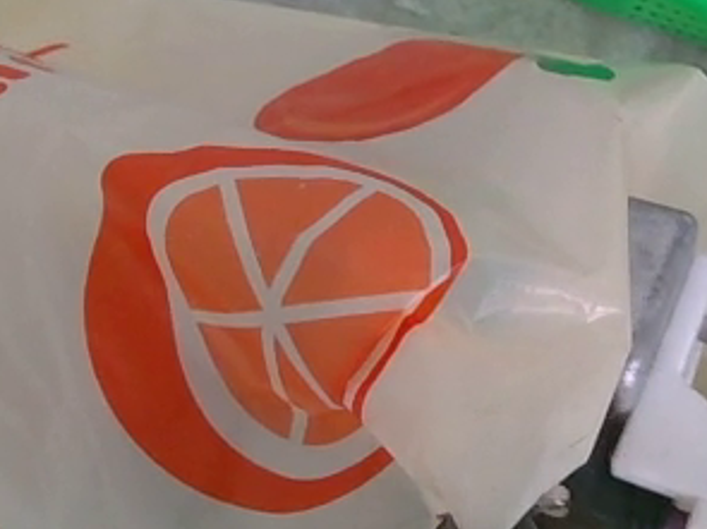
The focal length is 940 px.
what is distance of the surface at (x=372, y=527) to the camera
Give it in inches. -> Relative to the camera, the surface at (x=372, y=527) sits at a depth of 4.4 in.
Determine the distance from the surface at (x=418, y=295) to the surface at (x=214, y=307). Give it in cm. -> The distance separating the surface at (x=418, y=295) and the surface at (x=214, y=307) is roughly 2.7 cm.
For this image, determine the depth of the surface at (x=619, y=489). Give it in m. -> The camera sees the surface at (x=619, y=489) at a depth of 0.144 m.
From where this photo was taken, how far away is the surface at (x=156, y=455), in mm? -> From where the picture was taken, the surface at (x=156, y=455) is about 126 mm away.
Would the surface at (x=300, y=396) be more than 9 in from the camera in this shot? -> No
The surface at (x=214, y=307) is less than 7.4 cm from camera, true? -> No
